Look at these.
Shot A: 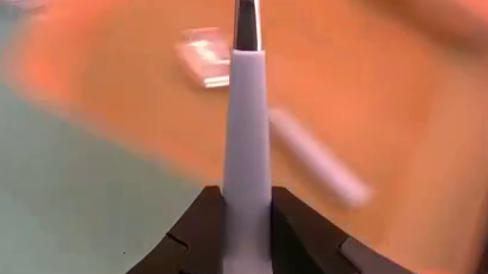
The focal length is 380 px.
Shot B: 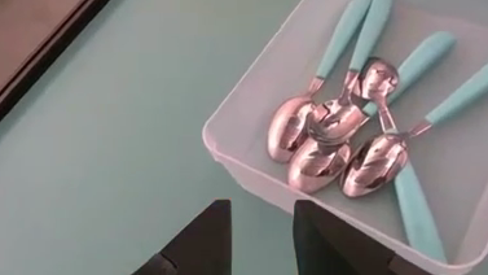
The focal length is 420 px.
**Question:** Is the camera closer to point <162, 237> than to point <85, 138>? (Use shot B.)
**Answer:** Yes

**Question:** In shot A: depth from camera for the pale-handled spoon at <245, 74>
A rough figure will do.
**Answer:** ~10 centimeters

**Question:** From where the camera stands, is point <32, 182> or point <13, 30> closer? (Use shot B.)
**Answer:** Point <32, 182>

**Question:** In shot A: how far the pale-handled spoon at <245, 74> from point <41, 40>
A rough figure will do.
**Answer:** ~20 centimeters

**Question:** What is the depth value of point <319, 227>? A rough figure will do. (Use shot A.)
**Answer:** ~8 centimeters

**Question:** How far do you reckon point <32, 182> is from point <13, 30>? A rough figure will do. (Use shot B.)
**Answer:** ~193 centimeters

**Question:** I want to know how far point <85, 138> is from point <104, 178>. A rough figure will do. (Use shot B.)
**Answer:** ~6 centimeters

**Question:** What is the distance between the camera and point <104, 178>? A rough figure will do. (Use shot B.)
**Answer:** ~37 centimeters

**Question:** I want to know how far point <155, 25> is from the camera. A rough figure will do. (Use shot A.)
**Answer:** ~26 centimeters

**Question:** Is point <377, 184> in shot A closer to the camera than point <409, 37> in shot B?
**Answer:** Yes

